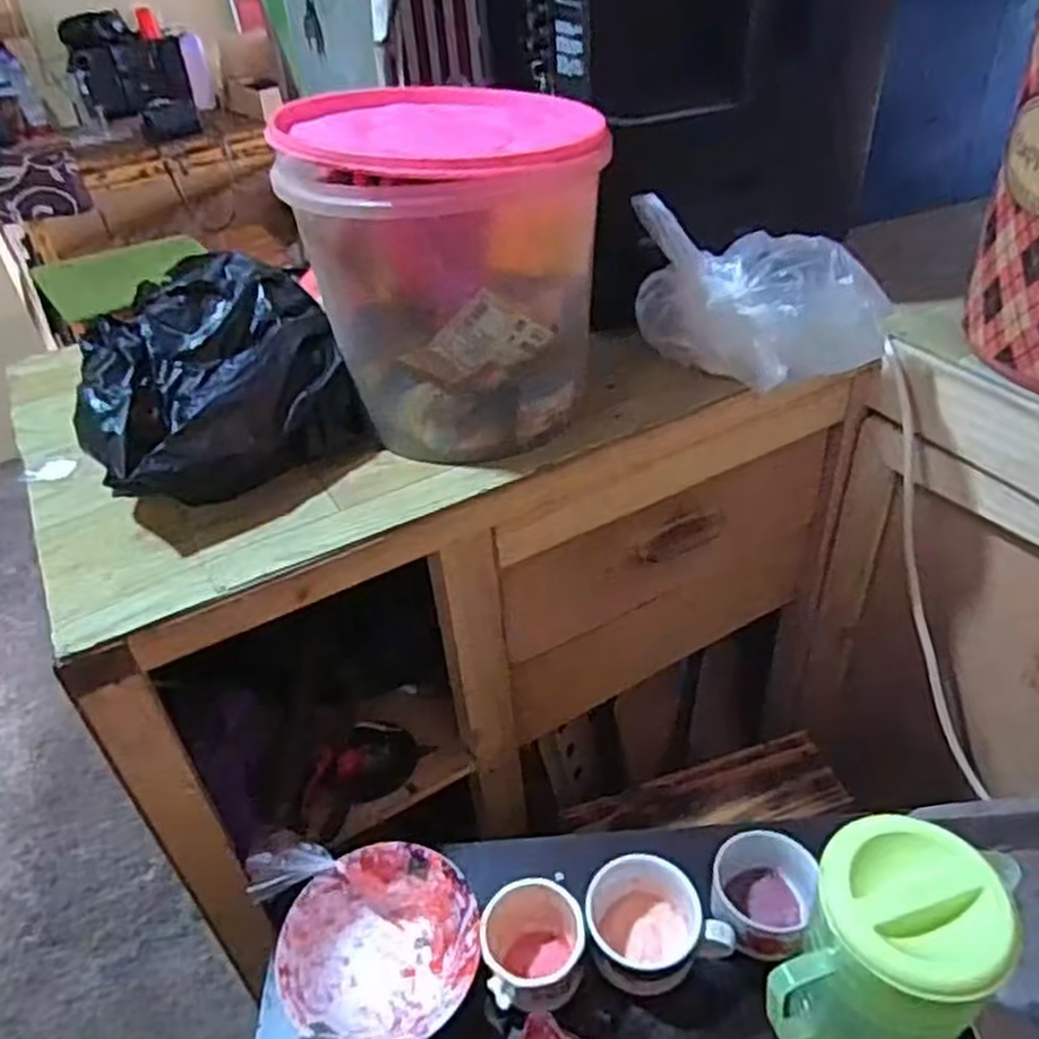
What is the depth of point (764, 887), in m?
0.63
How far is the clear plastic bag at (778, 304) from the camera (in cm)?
73.9
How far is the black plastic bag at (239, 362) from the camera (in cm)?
71.3
